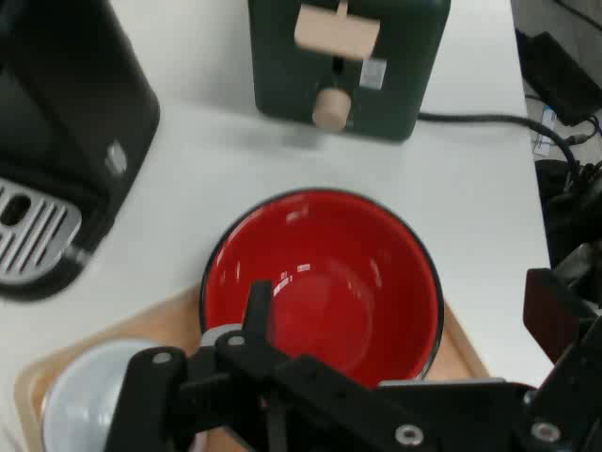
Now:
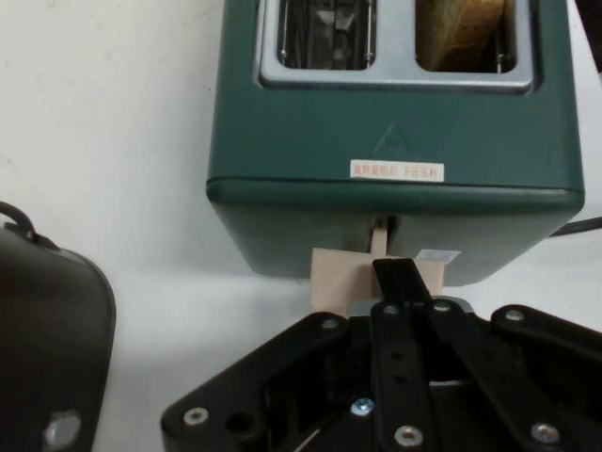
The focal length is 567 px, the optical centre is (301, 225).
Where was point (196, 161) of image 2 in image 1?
[231, 42]
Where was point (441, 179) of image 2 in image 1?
out of view
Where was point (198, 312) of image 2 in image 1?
[215, 130]
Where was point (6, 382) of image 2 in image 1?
[101, 86]
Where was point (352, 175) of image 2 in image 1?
out of view
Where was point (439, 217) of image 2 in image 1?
[372, 8]
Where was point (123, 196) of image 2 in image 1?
[178, 55]
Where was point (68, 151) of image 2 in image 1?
[145, 23]
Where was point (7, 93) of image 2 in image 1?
out of view
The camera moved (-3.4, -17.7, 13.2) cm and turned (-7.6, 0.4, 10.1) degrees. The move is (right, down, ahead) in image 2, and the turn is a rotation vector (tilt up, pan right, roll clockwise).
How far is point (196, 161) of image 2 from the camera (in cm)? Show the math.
Same point in image 1: (231, 42)
Lens distortion: small
With the camera's turn undone = (231, 42) rotated by (7.6, -0.4, -10.1) degrees = (184, -28)
Parallax in y = -28 - 161 = -189 px
Pixels from centre = -28 - 225 = -253 px
Depth = (focal length * move down - pixels from centre * move ahead) / parallax = (567 * (-17.7) - (-253) * 13.2) / (-189) = (-10035.9 - (-3339.6)) / (-189) = -6696.3 / (-189) = 35.4 cm
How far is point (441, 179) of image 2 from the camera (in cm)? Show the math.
Same point in image 1: out of view, so can't triangulate
Depth by eye: about 18.5 cm
